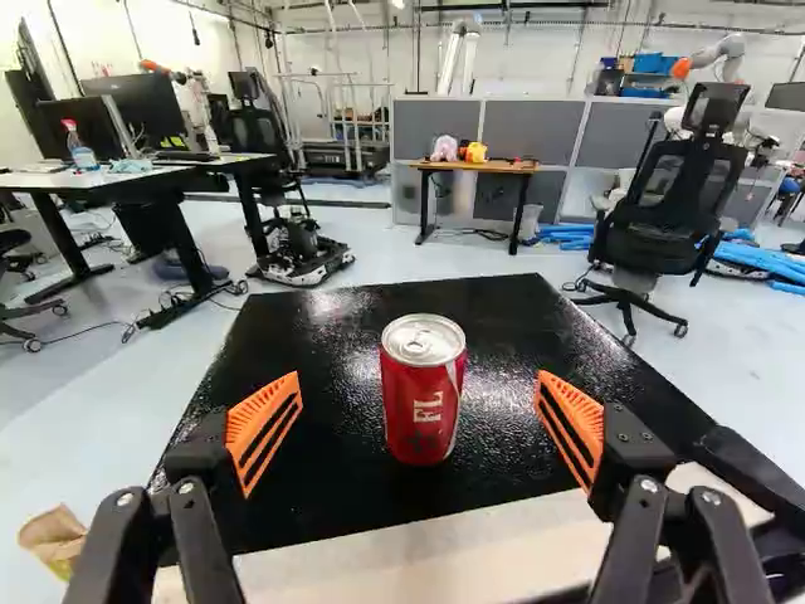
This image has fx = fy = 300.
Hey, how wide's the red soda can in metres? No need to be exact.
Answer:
around 0.05 m
